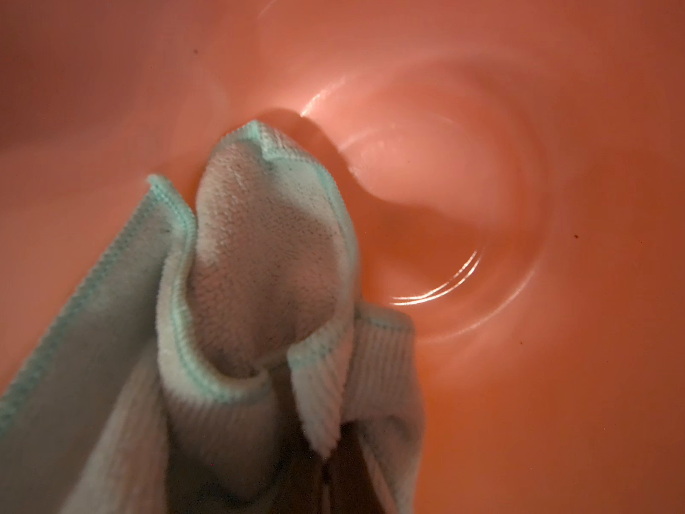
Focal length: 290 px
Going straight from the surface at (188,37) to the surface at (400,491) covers 13.2 cm.
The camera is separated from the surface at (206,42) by 7.9 cm.
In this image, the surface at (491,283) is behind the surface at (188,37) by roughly 7.5 cm.
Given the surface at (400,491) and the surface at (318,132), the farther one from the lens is the surface at (318,132).
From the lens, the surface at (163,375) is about 8.3 cm away.
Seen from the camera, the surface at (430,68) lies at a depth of 10.0 cm.
